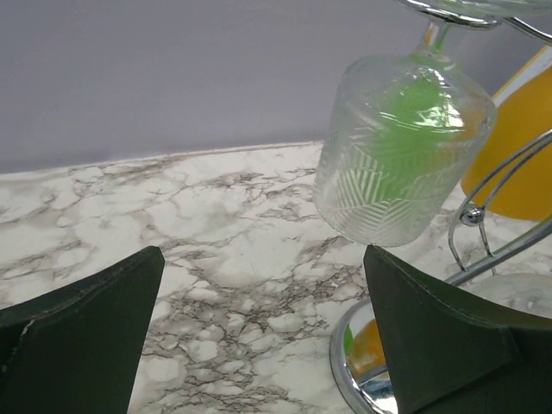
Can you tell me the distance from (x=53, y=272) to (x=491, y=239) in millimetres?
608

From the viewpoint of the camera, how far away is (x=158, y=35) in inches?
18.06

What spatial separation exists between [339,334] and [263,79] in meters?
0.41

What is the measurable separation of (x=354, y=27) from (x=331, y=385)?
519mm

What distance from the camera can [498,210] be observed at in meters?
0.29

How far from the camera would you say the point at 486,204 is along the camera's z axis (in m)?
0.20

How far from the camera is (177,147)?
0.59 m

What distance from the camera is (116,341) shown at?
107 mm

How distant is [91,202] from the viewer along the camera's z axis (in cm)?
47.9

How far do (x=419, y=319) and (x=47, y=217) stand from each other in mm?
501

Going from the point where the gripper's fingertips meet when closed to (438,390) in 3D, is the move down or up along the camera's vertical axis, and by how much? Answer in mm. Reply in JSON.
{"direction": "down", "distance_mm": 26}

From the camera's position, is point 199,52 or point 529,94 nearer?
point 529,94

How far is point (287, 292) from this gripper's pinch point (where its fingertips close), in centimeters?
27.3

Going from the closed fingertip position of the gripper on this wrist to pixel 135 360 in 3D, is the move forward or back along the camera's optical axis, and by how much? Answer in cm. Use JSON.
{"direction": "back", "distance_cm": 2.8}

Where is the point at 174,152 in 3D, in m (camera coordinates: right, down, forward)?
(-0.182, -0.103, 0.588)

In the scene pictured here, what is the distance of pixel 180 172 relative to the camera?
551 mm

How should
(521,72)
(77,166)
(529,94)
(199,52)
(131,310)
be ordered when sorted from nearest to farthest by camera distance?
1. (131,310)
2. (529,94)
3. (199,52)
4. (77,166)
5. (521,72)

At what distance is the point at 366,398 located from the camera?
0.33 metres

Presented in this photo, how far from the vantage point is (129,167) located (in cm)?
54.5

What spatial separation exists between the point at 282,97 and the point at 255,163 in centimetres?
12.5

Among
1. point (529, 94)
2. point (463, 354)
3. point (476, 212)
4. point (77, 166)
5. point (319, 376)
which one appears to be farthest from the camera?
point (77, 166)

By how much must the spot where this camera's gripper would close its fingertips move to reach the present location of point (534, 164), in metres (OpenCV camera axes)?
(0.203, -0.055, 0.108)

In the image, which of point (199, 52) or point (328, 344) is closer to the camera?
point (328, 344)

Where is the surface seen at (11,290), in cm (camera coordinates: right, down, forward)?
(-29.6, 8.7, 37.0)

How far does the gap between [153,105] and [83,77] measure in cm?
9.9

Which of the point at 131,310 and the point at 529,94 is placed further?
the point at 529,94

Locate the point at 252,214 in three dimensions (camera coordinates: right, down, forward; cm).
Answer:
(-3.9, 0.5, 49.9)
